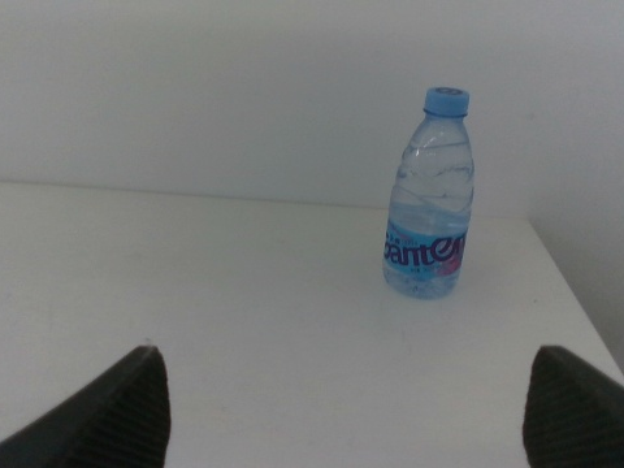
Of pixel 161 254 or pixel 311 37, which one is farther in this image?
pixel 311 37

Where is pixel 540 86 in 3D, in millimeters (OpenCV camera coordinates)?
(226, -146, 582)

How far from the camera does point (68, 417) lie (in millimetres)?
87

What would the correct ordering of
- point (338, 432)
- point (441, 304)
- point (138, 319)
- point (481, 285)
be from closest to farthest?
point (338, 432) → point (138, 319) → point (441, 304) → point (481, 285)

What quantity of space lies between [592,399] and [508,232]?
0.559m

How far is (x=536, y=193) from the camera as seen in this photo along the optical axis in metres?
0.633

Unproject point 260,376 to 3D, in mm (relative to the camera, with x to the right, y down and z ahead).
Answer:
(-34, 96, 396)

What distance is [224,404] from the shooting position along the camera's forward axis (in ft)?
1.216

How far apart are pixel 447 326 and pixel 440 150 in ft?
0.455

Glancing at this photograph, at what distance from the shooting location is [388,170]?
2.083 ft

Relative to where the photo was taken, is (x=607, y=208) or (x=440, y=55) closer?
(x=440, y=55)

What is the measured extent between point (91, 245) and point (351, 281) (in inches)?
9.19

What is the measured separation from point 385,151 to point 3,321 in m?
0.390

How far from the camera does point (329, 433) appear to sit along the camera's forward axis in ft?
1.169

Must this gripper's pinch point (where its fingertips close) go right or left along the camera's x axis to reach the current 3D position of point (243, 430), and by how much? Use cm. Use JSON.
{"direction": "left", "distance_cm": 4.8}

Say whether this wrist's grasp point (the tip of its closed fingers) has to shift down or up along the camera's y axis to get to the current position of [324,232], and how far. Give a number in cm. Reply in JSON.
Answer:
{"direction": "up", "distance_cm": 3.3}

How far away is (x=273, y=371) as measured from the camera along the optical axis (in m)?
0.401

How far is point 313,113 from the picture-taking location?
61.0cm

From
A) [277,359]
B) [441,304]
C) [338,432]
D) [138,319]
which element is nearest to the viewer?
[338,432]

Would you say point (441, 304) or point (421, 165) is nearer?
point (421, 165)

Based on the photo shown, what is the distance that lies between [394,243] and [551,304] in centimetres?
15.1

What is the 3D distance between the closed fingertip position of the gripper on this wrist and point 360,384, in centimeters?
28.8

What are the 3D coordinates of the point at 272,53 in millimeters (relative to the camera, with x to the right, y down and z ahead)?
(-39, -179, 584)

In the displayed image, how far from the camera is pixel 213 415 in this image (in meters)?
0.362

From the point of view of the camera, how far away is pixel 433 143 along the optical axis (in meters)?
0.440

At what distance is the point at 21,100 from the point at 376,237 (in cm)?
39.8

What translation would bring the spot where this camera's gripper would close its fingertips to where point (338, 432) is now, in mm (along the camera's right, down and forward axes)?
(9, 89, 239)
